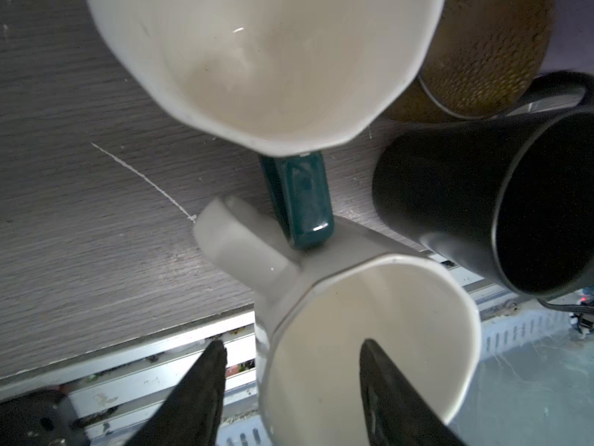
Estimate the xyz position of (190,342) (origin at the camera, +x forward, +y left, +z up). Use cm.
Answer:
(18.9, 8.1, -8.4)

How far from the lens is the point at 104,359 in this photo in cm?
17.6

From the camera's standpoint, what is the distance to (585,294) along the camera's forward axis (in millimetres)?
281

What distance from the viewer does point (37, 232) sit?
0.149m

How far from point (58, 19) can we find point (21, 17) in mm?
17

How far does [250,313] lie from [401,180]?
0.471 ft

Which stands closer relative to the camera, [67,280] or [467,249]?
[467,249]

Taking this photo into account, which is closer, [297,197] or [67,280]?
[297,197]

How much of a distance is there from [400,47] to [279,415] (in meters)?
0.122

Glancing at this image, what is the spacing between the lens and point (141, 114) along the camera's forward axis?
14.7cm

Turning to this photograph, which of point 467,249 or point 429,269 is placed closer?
point 429,269

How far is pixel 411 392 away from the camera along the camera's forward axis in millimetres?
67

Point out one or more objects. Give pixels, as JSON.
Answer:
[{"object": "cream mug", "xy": [387, 328]}, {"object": "teal mug", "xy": [264, 77]}]

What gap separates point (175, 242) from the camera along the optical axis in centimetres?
17.0

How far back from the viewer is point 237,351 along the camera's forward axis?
20.1cm

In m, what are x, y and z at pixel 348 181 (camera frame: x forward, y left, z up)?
(0.190, -0.039, 0.030)

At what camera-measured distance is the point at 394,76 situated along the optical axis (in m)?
0.069

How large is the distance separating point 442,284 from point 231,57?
160 mm
